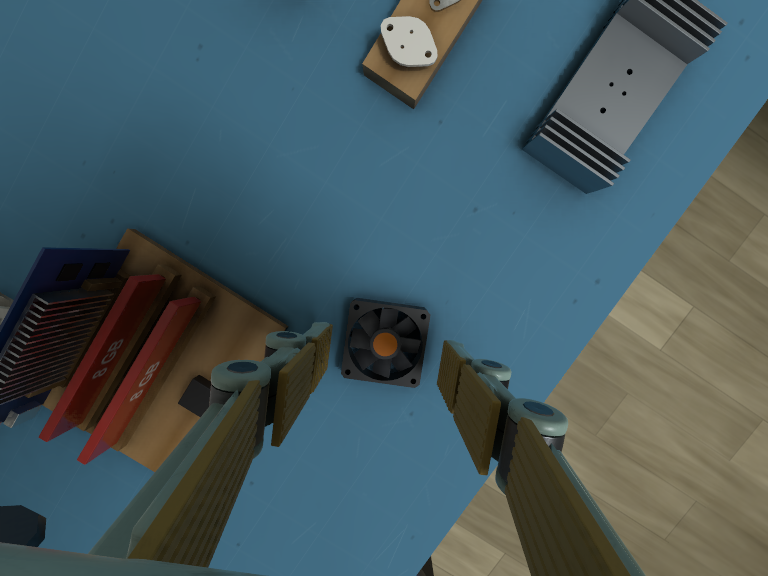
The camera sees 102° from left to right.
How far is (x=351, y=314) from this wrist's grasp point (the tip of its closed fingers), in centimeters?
5.4

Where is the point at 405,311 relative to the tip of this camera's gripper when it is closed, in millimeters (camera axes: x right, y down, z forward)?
(15, -31, 37)

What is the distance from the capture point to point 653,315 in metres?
1.048

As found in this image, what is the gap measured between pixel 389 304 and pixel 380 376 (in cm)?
5.8

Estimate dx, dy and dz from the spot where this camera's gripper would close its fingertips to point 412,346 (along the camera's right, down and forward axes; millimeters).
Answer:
(21, -3, 47)

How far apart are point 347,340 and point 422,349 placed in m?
0.056

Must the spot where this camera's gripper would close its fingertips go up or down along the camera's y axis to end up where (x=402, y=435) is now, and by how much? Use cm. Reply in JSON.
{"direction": "down", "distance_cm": 7.2}

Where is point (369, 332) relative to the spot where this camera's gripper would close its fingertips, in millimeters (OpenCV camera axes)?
(-12, -15, 43)

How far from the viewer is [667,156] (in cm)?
23.4

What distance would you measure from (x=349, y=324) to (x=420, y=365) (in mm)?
62

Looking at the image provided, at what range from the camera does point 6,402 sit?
0.194 meters

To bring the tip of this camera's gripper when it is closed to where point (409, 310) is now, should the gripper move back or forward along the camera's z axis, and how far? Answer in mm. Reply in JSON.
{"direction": "forward", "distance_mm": 37}

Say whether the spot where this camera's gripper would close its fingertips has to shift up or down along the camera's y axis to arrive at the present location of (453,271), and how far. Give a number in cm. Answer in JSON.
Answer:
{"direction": "up", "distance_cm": 6.1}

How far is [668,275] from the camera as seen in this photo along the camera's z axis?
103.5 cm

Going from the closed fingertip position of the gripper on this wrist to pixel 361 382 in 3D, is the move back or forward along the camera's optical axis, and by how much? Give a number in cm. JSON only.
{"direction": "forward", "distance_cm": 5.9}

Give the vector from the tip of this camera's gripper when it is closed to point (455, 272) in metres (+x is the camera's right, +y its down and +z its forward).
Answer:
(0.055, -0.060, 0.049)

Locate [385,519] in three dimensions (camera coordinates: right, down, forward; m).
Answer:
(0.001, 0.195, 0.264)

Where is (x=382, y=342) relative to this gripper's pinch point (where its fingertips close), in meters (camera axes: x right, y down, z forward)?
(-0.002, -0.008, 0.040)

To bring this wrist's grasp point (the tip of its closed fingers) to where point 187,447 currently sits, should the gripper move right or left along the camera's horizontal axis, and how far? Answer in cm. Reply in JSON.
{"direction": "left", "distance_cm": 5.5}

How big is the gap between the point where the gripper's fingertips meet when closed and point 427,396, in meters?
0.079
